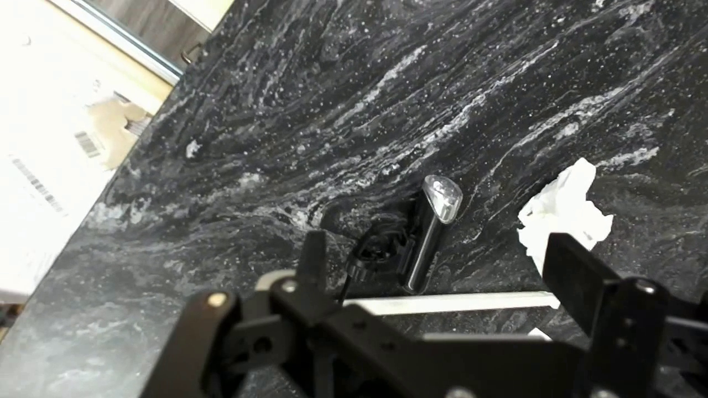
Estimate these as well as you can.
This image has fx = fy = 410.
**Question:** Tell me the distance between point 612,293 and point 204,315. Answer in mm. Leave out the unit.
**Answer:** 111

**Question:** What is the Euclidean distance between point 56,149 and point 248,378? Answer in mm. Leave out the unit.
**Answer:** 273

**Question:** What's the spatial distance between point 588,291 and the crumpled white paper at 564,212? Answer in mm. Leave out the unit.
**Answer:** 202

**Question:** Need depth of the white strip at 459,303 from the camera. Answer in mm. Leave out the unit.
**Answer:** 385

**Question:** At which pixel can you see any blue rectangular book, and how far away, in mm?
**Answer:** Blue rectangular book not visible

